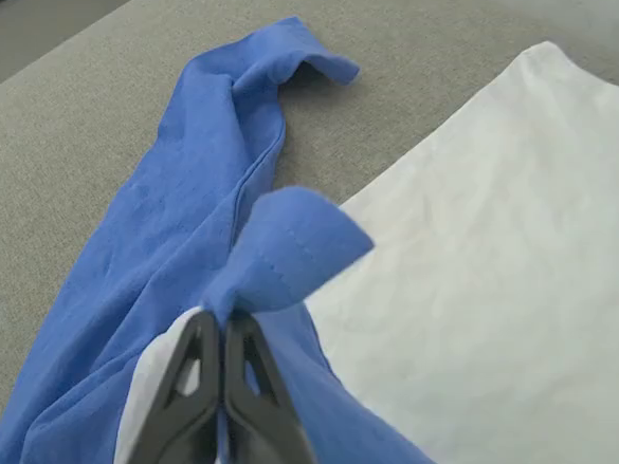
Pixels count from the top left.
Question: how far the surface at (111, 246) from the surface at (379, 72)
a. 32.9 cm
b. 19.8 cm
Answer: b.

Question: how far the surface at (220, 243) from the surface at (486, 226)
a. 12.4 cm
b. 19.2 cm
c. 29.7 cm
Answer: a.

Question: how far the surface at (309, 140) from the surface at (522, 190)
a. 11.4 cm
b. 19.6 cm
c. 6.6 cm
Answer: a.

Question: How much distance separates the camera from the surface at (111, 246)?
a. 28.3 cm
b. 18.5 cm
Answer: a.

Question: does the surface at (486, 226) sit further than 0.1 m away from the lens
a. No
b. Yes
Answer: b.

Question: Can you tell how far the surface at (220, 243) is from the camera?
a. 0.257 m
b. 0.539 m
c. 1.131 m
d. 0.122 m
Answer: a.

